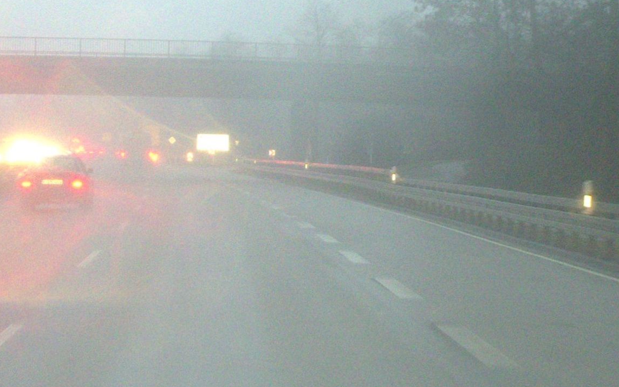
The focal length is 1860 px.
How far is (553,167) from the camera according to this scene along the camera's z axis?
30.5m

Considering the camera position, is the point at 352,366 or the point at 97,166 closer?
the point at 352,366

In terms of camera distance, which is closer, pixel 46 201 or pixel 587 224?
pixel 587 224

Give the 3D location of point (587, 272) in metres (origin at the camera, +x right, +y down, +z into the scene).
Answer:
(4.52, 1.28, 30.32)

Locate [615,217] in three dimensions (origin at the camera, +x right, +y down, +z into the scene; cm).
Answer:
(496, 39, 3027)

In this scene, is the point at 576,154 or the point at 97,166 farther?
the point at 97,166

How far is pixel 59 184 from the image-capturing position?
43857mm

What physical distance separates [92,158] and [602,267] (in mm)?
16910

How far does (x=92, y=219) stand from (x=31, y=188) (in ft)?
5.31

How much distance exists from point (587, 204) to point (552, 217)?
1.97 ft

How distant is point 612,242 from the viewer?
99.5 feet

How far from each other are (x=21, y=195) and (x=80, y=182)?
144 centimetres

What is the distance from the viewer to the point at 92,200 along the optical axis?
43907 millimetres

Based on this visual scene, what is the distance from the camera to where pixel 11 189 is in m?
43.6

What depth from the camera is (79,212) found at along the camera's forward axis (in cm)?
4383

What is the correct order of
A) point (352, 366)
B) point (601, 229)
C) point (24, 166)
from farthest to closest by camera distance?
point (24, 166) → point (601, 229) → point (352, 366)

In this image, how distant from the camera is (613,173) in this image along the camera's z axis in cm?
3032

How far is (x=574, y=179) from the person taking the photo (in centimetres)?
3037

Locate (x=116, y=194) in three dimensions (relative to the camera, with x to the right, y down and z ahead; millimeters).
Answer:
(-4593, 16, 44040)

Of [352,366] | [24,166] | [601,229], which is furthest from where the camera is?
[24,166]

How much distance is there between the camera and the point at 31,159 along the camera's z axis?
43731 millimetres

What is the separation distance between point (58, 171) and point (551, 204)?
16698mm

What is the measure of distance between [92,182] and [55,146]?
1.22m
